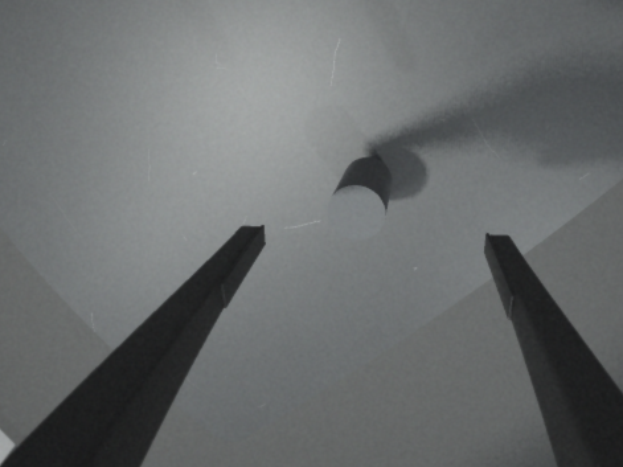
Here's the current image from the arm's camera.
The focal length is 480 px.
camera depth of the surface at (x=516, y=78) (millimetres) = 183
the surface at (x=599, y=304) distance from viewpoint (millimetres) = 218
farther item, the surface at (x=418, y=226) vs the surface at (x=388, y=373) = surface at (x=388, y=373)
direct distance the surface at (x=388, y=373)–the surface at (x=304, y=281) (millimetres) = 74
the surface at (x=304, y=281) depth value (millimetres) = 249
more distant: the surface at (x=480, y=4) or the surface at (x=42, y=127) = surface at (x=42, y=127)
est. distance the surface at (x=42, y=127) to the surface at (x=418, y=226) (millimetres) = 221
